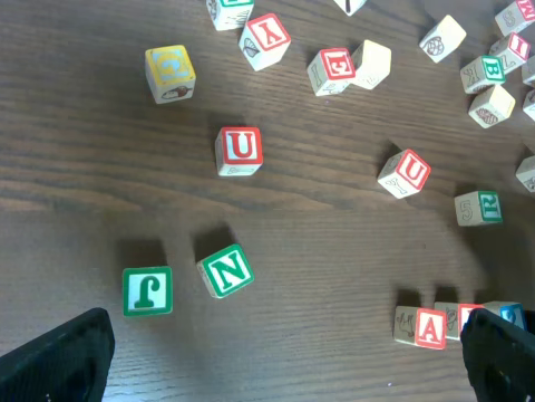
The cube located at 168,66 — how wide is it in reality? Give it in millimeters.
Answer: 34 millimeters.
